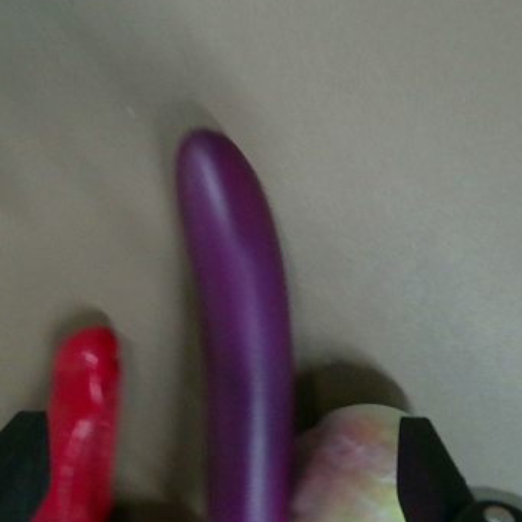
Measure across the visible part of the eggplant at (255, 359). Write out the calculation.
True span ≈ 3.6 cm
Endpoints: (203, 362), (293, 357)
Span in the image = √((293 - 203)² + (362 - 357)²) = 90 px
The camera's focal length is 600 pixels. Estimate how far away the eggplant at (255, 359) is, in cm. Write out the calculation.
Distance from the camera = focal length × true span / span in the image = 600 × 3.6 / 90 = 24.0 cm
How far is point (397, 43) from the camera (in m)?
0.25
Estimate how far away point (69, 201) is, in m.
0.26
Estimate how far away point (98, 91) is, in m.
0.25
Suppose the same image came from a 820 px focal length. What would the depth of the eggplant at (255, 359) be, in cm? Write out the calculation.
Distance from the camera = focal length × true span / span in the image = 820 × 3.6 / 90 = 32.8 cm
